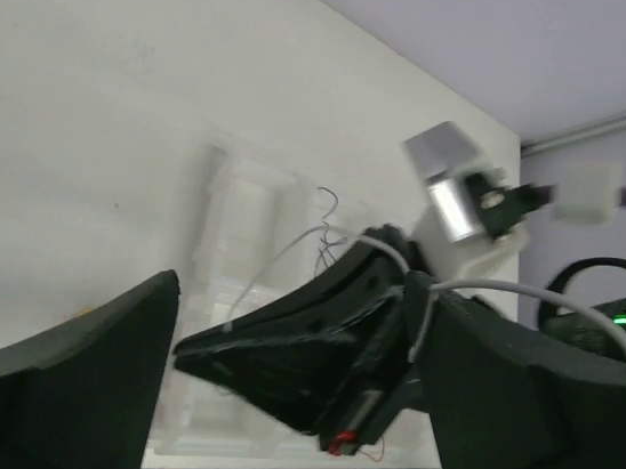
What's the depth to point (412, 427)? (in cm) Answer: 71.3 cm
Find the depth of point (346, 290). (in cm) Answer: 20.6 cm
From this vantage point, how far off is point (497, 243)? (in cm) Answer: 17.8 cm
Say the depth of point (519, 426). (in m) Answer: 0.074 m
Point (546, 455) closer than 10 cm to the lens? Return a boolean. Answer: true
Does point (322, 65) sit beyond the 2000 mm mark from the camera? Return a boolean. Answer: false
